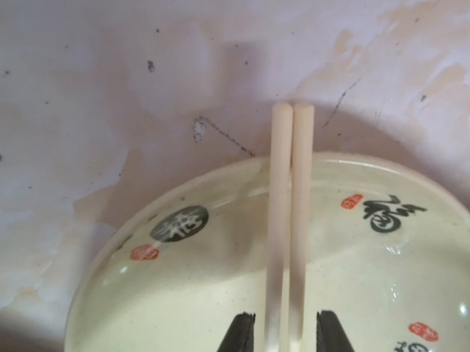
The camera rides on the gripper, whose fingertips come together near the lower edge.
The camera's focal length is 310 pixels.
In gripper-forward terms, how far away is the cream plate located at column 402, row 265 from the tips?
0.027 m
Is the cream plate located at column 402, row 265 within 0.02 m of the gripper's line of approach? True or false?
false
